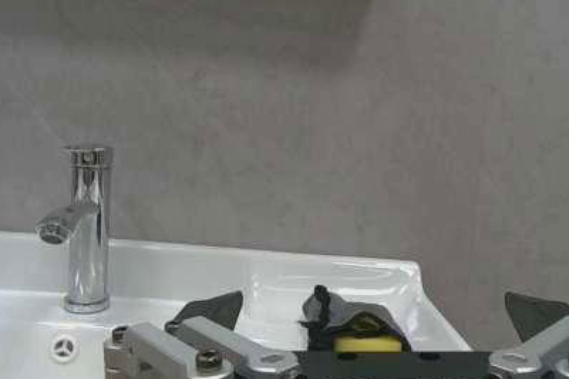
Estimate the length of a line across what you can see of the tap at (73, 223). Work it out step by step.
Physical size ≈ 19.2 cm
Opposite edges: (71, 311), (75, 146)
Apparent size = √((75 − 71)² + (311 − 146)²) = 165 px
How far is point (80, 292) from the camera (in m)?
0.634
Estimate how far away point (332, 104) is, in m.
0.726
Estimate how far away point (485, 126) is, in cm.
75.0
